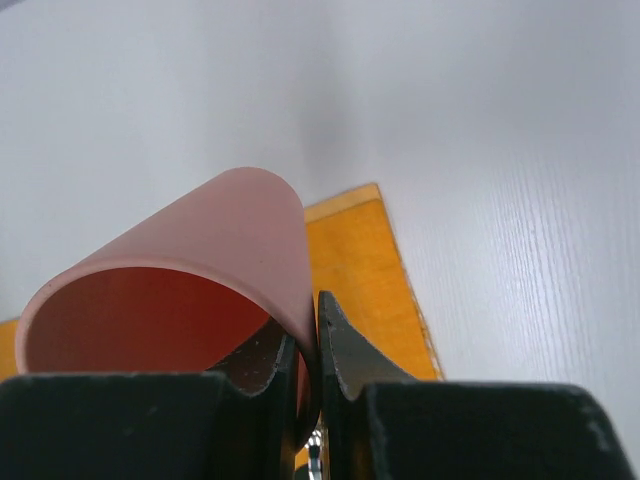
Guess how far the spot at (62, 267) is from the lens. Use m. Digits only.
0.439
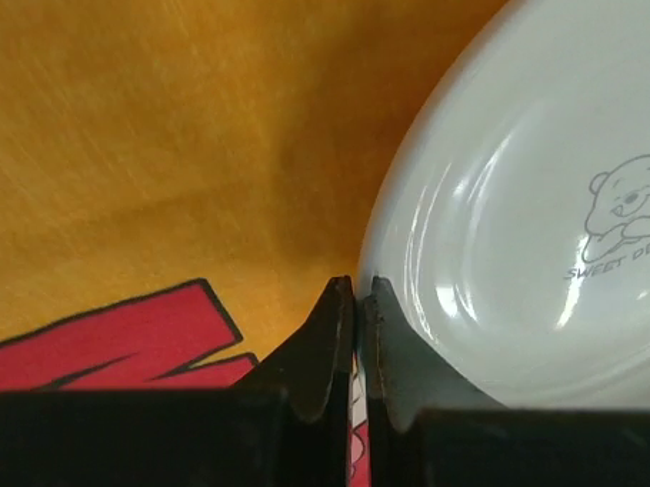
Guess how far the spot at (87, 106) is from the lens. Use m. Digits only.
0.116
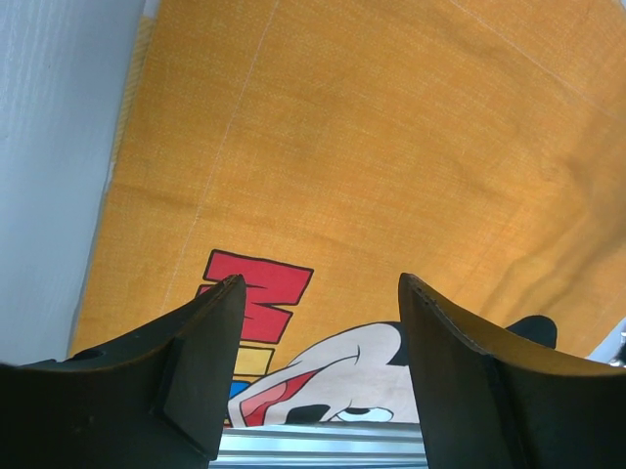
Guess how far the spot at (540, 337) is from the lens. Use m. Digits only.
0.425
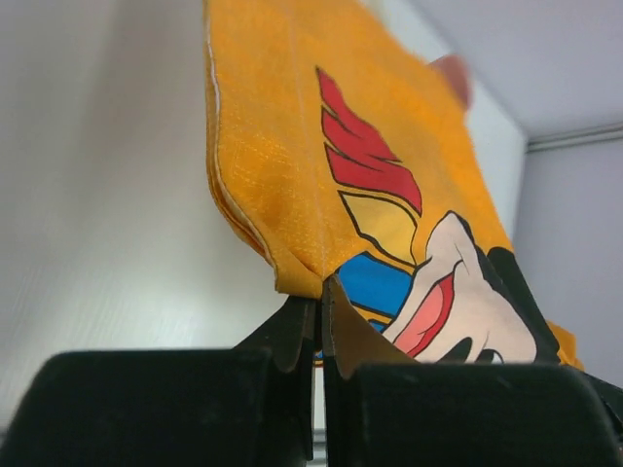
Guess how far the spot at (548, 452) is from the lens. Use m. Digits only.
0.029
